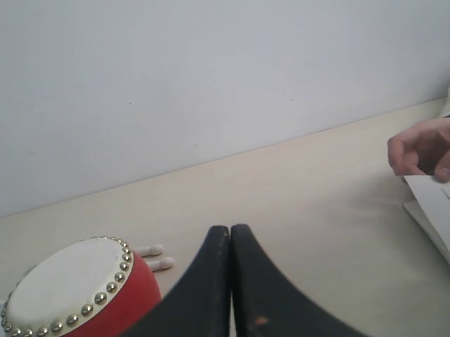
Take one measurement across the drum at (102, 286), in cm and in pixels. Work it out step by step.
Physical span ≈ 12.3 cm
Endpoints: (16, 286), (157, 286)
Span in pixels = 157 - 16 = 141 px
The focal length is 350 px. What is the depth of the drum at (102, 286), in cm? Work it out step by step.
Distance = focal length · physical span / span in pixels = 350 · 12.3 / 141 = 30.5 cm
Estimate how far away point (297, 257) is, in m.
0.400
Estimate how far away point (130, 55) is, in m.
0.587
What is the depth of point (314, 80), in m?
0.630
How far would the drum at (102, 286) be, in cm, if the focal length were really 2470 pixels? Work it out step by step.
Distance = focal length · physical span / span in pixels = 2470 · 12.3 / 141 = 215.5 cm
